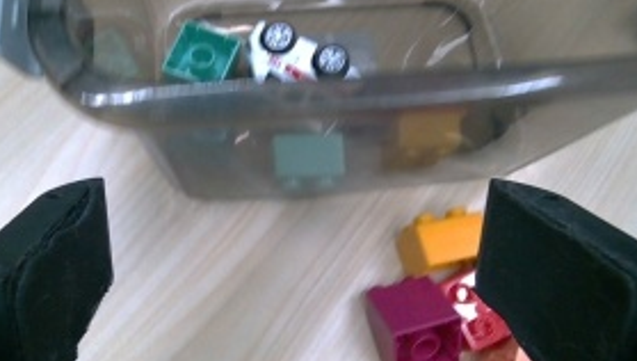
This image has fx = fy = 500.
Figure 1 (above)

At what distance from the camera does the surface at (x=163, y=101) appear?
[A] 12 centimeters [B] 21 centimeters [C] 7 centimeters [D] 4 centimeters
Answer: A
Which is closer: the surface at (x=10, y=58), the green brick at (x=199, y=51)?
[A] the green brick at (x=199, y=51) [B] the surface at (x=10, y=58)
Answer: B
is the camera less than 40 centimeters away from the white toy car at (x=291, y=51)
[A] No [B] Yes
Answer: B
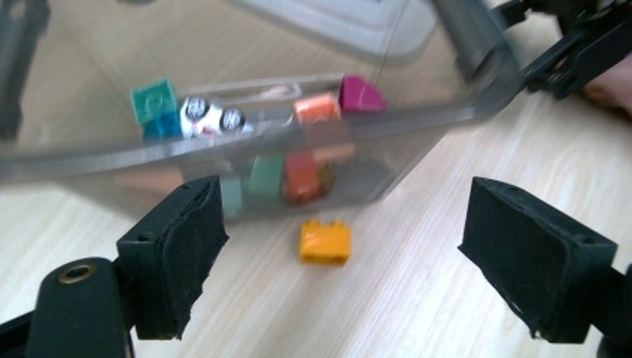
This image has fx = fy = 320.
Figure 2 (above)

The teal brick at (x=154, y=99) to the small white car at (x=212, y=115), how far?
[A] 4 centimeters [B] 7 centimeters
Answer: B
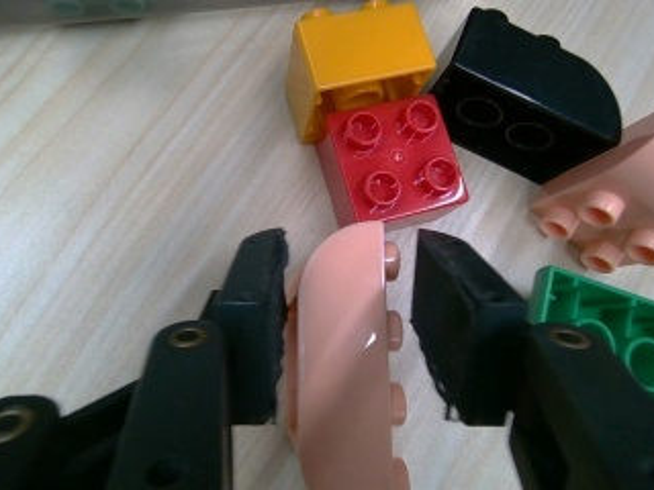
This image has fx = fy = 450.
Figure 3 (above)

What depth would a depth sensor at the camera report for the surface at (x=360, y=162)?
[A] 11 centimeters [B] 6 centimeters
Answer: A
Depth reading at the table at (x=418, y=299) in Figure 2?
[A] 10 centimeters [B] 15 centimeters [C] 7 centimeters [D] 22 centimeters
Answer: D
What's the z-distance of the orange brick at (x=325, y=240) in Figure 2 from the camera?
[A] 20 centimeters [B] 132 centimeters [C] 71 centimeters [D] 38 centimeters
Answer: A
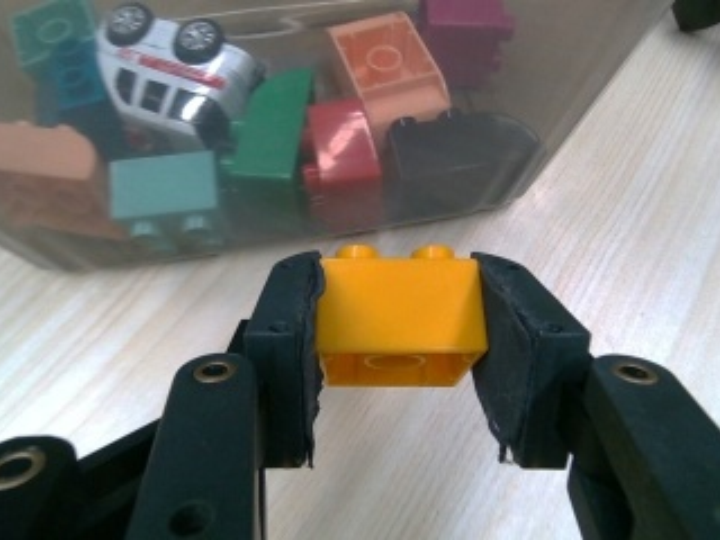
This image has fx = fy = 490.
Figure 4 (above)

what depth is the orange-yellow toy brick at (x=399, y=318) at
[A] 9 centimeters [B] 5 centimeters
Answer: A
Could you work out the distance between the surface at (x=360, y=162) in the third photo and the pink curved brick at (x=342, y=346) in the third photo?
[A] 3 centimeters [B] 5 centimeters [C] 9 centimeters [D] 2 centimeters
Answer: B
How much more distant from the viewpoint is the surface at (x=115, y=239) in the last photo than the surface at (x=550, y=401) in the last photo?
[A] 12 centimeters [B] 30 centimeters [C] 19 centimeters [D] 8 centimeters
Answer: D
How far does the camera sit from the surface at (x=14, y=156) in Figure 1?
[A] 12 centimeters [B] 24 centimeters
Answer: B
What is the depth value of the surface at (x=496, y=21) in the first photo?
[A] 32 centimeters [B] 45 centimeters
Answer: A
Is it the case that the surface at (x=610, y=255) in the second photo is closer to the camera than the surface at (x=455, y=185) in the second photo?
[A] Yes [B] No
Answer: A
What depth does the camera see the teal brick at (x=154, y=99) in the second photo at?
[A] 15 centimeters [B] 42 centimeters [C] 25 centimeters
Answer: C
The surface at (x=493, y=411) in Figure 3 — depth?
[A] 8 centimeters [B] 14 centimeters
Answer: A
